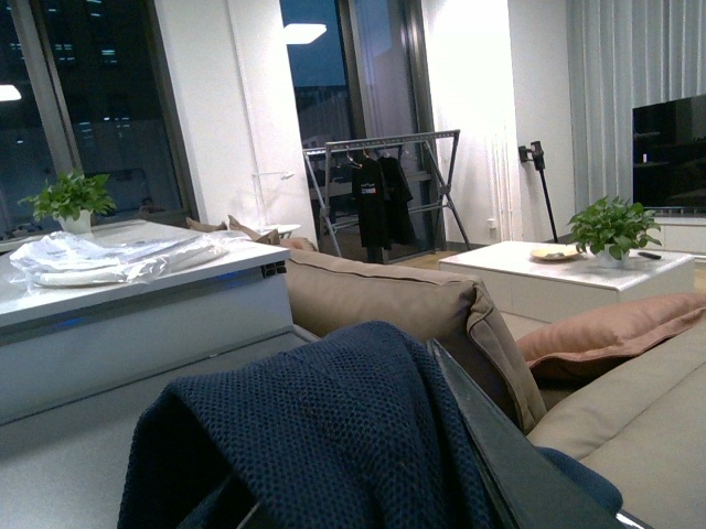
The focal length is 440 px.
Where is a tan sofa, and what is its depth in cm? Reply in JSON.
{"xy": [387, 299], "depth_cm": 73.6}
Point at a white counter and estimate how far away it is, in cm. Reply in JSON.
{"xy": [132, 299], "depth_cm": 58.1}
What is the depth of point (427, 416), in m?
0.073
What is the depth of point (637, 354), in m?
0.775
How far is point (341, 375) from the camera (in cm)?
7.5
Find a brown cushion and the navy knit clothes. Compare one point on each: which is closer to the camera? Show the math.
Brown cushion: pixel (618, 330), depth ≈ 88.0 cm
Navy knit clothes: pixel (320, 431), depth ≈ 6.8 cm
Depths: 6.8 < 88.0
Closer: navy knit clothes
